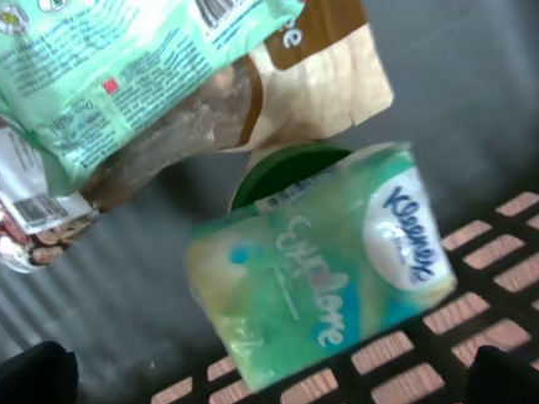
* **Camera frame vertical offset sign from the gripper axis for the white barcode sticker at pixel (6, 159):** Up.
* **the printed barcode at pixel (40, 210) offset from gripper (L/R):** 10 cm to the left.
* **the white barcode sticker at pixel (6, 159) ahead of fingertips along the approach axis:** 10 cm.
* **the printed barcode at pixel (40, 210) distance from viewpoint:** 19 cm.
* **the green-and-white package at pixel (320, 265) depth:** 12 cm.
* **shift to point the jaws at the green-and-white package at pixel (320, 265):** 2 cm to the right and 1 cm up.
* **lateral move to align with the white barcode sticker at pixel (6, 159):** 11 cm to the left.
